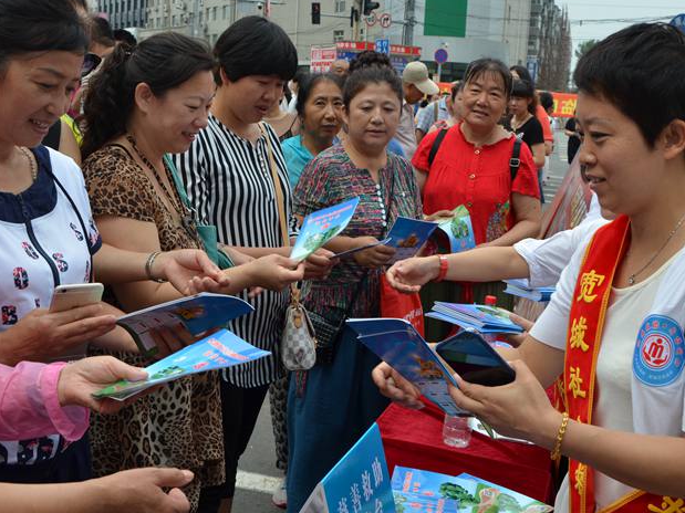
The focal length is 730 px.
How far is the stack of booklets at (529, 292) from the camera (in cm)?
285.9
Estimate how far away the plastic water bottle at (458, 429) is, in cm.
240.8
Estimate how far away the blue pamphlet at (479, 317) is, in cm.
232.3
